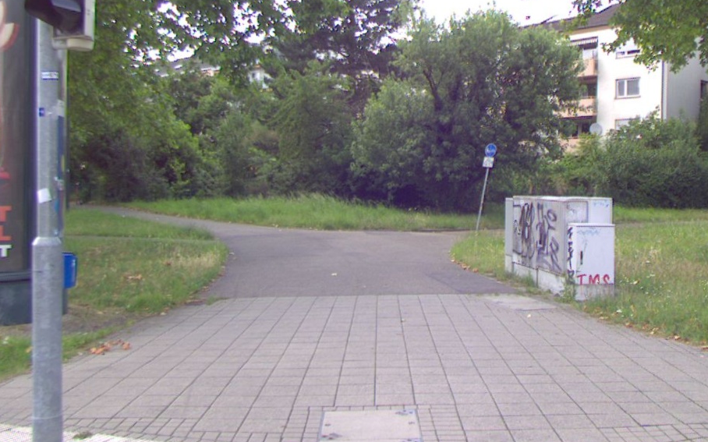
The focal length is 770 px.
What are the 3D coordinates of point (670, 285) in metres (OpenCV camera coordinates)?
(4.65, 0.92, 11.02)

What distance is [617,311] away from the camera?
30.0ft

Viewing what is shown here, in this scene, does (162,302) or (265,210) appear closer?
(162,302)

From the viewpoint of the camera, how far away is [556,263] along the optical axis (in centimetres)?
1135

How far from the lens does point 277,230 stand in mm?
24825

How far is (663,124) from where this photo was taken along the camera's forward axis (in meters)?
48.4

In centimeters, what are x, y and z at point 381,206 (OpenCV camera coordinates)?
(117, -59, 3100)

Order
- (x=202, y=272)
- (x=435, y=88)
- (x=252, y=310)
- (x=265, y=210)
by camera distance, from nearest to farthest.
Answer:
(x=252, y=310), (x=202, y=272), (x=265, y=210), (x=435, y=88)

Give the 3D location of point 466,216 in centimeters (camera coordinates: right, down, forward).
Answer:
(434, -18, 2921)

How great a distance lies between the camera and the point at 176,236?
21.9m

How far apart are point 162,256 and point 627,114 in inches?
1697

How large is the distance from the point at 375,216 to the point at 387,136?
6656 mm

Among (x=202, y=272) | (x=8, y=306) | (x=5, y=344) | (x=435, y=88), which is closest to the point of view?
(x=5, y=344)

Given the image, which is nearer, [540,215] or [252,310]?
[252,310]

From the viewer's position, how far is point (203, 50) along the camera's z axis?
15.0 metres

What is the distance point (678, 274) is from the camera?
37.9ft

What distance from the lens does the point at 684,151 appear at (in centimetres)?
4171

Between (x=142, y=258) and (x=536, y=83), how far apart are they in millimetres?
21431

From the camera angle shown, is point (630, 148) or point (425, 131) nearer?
point (425, 131)

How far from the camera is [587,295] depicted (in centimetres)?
1060

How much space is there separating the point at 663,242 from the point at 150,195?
99.2 ft

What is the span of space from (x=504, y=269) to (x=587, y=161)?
3764 cm

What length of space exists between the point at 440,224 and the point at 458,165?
384 cm
